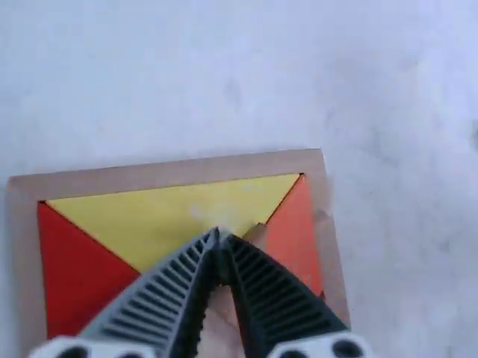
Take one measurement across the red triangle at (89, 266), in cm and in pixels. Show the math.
Actual span ≈ 2.8 cm
Endpoints: (43, 270), (126, 263)
Span in pixels = √((126 − 43)² + (270 − 263)²) = 83 px
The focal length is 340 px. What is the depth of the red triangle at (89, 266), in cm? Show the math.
Depth = focal length × actual span / span in pixels = 340 × 2.8 / 83 = 11.5 cm
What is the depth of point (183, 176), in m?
0.129
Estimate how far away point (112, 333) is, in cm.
8.1
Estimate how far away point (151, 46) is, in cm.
14.3
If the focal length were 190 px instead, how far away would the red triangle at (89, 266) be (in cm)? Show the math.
Depth = focal length × actual span / span in pixels = 190 × 2.8 / 83 = 6.4 cm
